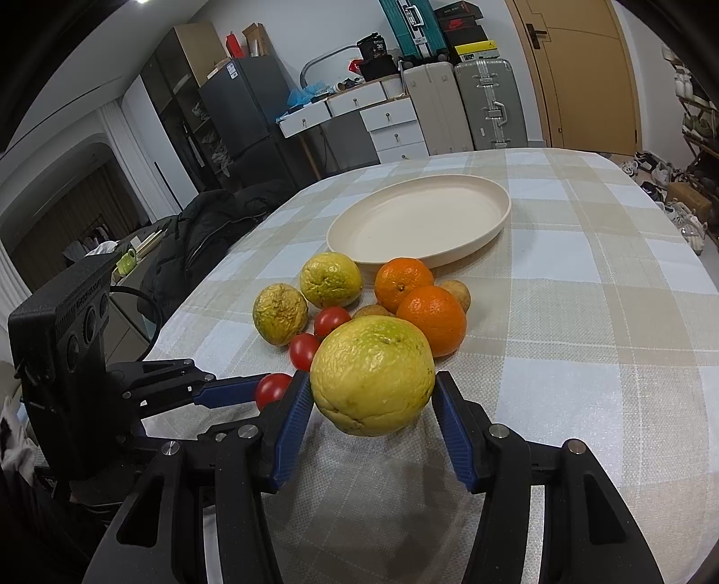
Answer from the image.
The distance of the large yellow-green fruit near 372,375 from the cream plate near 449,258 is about 5.7 inches.
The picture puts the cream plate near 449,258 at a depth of 8.5 inches.
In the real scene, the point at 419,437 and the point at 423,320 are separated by 2.6 inches, point to point.
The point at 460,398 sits 3.8 inches from the camera.
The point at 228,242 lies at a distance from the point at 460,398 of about 36.6 inches.
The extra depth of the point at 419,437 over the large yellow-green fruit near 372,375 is 1.4 inches.
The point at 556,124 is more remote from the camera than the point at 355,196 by 53.4 inches.
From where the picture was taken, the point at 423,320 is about 6.2 inches away.
